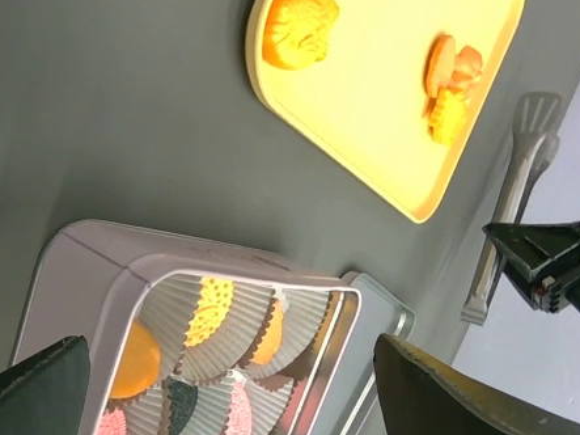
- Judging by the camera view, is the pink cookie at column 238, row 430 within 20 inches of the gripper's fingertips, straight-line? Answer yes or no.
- yes
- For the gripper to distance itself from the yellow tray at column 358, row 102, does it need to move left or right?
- left
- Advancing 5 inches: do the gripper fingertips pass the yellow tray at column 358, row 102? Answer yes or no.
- no
